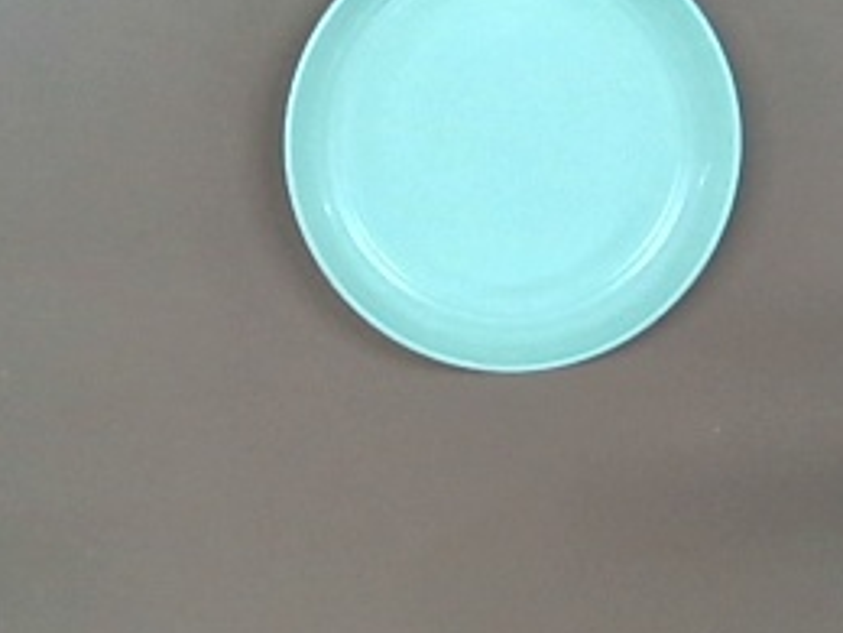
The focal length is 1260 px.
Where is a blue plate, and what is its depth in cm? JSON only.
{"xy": [513, 111], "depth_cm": 55.8}
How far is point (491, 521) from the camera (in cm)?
60.5
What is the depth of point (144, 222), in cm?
57.3
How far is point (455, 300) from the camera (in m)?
0.572
